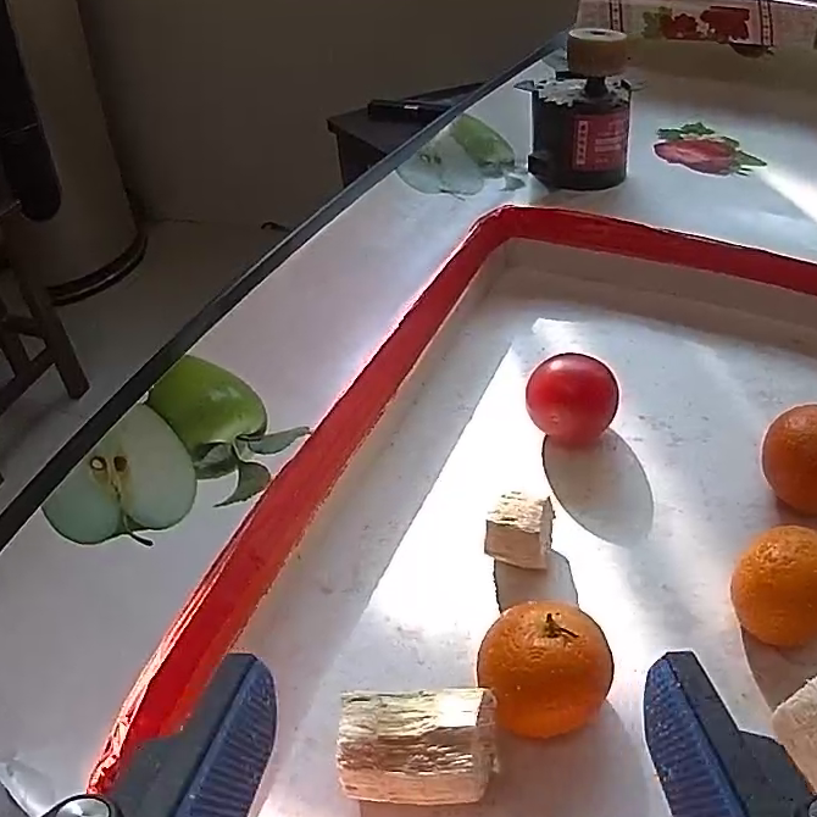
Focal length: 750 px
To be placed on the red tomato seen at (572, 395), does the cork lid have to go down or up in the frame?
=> Down
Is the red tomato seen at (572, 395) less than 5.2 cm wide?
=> Yes
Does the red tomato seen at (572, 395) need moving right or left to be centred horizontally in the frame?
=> Left
